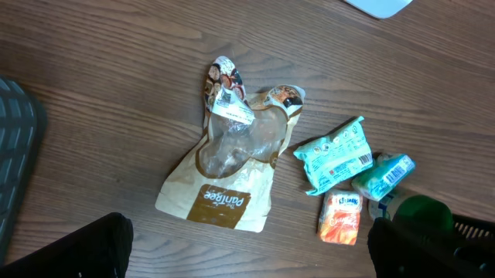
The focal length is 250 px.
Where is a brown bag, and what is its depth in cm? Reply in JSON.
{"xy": [217, 185], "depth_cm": 31.3}
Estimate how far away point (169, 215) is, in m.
0.345
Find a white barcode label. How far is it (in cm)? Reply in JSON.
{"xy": [365, 159], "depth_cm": 36.2}
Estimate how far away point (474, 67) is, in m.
0.411
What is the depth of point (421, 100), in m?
0.399
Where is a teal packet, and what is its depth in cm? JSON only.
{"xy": [336, 155], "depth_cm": 35.3}
